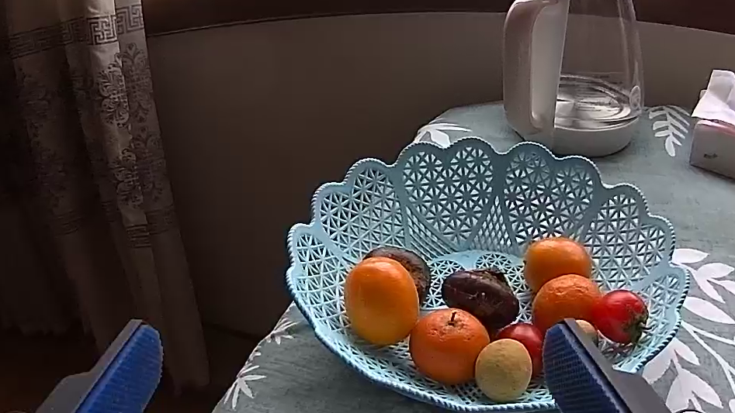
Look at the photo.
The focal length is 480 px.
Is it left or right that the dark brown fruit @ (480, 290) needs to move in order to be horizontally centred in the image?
left
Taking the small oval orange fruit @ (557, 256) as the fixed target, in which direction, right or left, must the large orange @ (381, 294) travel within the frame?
right
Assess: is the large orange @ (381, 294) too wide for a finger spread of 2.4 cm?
Yes
